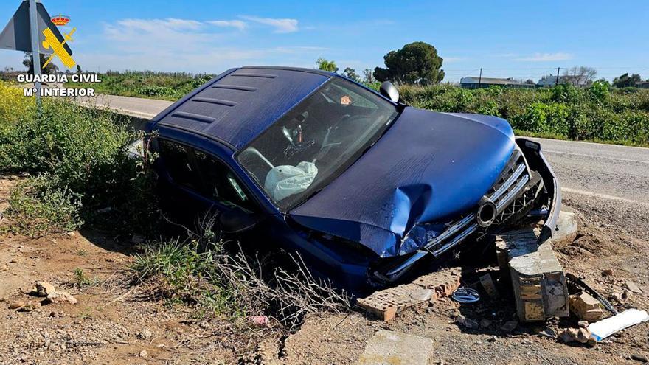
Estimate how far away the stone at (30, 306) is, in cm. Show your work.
Opposite edges: (19, 306), (41, 306)
Real size ≈ 15.0 cm
Size in the image = 41 - 19 = 22 px
Focal length ≈ 500 px
Distance = focal length · real size / size in the image = 500 · 15.0 / 22 = 340.9 cm
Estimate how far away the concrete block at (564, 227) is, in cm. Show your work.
Opposite edges: (567, 211), (556, 244)
Real size ≈ 28.6 cm
Size in the image = √((567 - 556)² + (244 - 211)²) = 35 px
Distance = focal length · real size / size in the image = 500 · 28.6 / 35 = 408.6 cm
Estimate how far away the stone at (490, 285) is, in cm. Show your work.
Opposite edges: (484, 274), (495, 299)
Real size ≈ 17.5 cm
Size in the image = √((495 - 484)² + (299 - 274)²) = 27 px
Distance = focal length · real size / size in the image = 500 · 17.5 / 27 = 324.1 cm
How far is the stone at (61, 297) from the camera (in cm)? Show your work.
Opposite edges: (46, 297), (76, 299)
Real size ≈ 21.9 cm
Size in the image = √((76 - 46)² + (299 - 297)²) = 30 px
Distance = focal length · real size / size in the image = 500 · 21.9 / 30 = 365.0 cm
